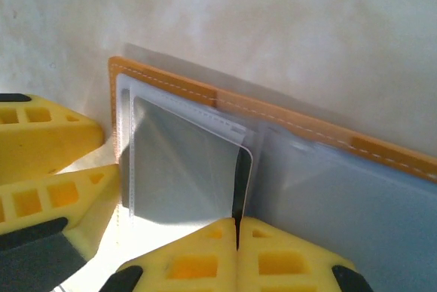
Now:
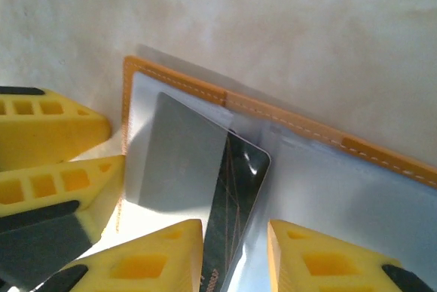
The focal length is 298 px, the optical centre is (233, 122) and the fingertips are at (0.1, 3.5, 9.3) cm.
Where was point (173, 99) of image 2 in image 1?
[160, 101]
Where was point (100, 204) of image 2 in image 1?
[92, 219]
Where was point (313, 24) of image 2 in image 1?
[314, 7]
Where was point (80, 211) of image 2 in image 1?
[69, 229]
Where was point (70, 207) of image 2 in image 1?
[57, 226]
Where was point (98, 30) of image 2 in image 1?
[85, 30]
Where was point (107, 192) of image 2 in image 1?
[99, 206]
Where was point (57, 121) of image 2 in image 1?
[45, 128]
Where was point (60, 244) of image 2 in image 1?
[50, 265]
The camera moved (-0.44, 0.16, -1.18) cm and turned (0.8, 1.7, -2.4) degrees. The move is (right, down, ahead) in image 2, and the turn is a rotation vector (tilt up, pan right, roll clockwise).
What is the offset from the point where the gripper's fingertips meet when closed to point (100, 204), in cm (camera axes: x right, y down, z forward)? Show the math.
In image 1: (92, 219)
Lens distortion: small
With the camera's turn undone = (92, 219) rotated by (-0.8, -1.7, 2.4) degrees = (76, 219)
Shift in x = 76 − 100 = -24 px
Pixels from centre = 76 − 233 = -157 px
Depth = (focal length × move right − pixels from centre × move ahead) ÷ shift = (298 × (-0.44) − (-157) × (-1.18)) ÷ (-24) = (-131.12 − 185.26) ÷ (-24) = -316.38 ÷ (-24) = 13.2 cm
Right of the camera = (x − centre x) × depth ÷ focal length = (100 − 233) × 13.2 ÷ 298 = -5.9 cm
Down from the camera = (y − centre y) × depth ÷ focal length = (204 − 122) × 13.2 ÷ 298 = 3.6 cm
From the fingertips = (right, down, depth) − fingertips = (-5.9, 3.6, 13.2) − (0.1, 3.5, 9.3) = (-6.0, 0.1, 3.9) cm
Would closing now pinch that exact spot? no
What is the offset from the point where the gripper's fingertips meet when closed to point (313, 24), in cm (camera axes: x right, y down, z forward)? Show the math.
In image 1: (314, 7)
Lens distortion: small
With the camera's turn undone = (314, 7) rotated by (-0.8, -1.7, 2.4) degrees = (309, 16)
Shift in y = 16 − 24 = -8 px, too small to triangulate
Estimated depth ≈ 9.2 cm
Right of the camera = (x − centre x) × depth ÷ focal length = (313 − 233) × 9.2 ÷ 298 = 2.5 cm
Down from the camera = (y − centre y) × depth ÷ focal length = (24 − 122) × 9.2 ÷ 298 = -3.0 cm
From the fingertips = (right, down, depth) − fingertips = (2.5, -3.0, 9.2) − (0.1, 3.5, 9.3) = (2.4, -6.5, -0.1) cm
Would closing now pinch that exact spot? no
